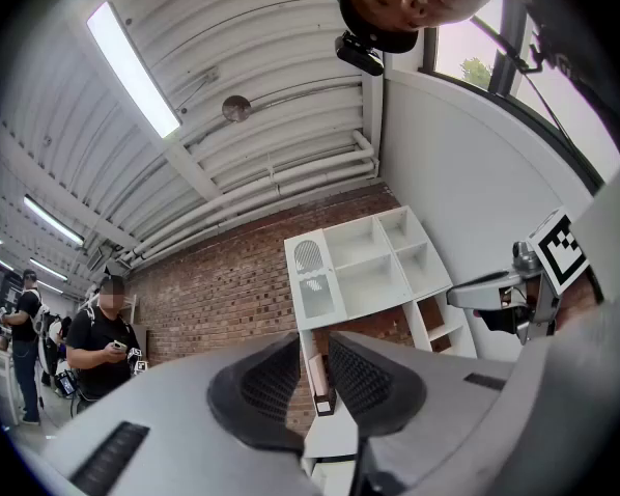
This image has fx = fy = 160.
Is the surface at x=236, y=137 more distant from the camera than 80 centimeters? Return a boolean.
True
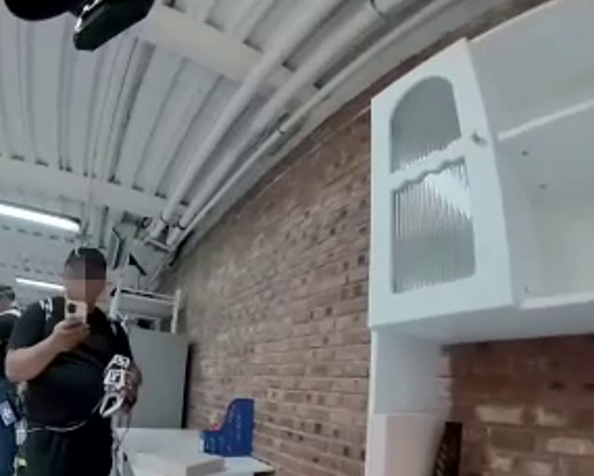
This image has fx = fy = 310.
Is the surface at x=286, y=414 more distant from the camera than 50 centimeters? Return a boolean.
True
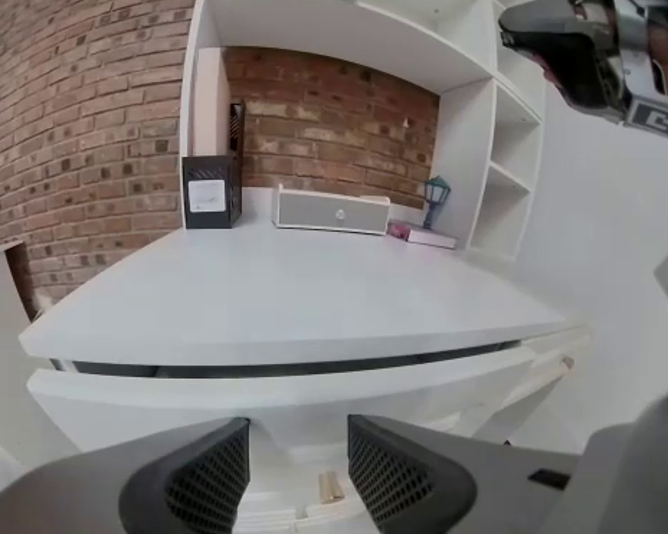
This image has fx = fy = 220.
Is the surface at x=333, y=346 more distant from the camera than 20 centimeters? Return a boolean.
False
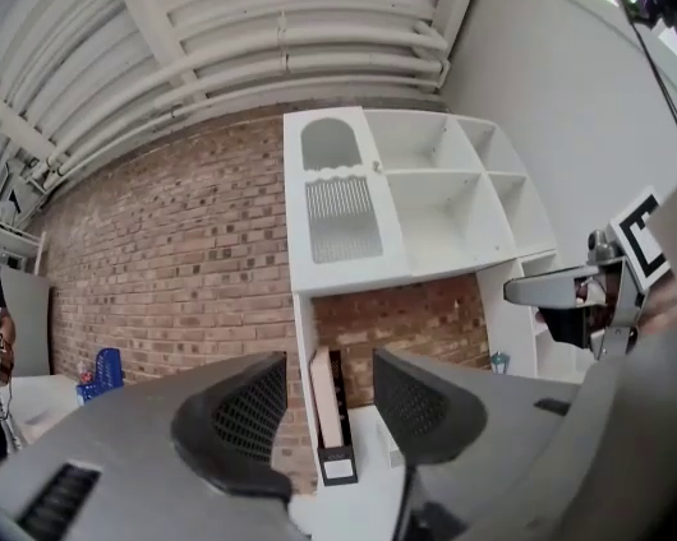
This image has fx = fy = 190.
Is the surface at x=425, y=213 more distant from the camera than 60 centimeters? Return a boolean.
True
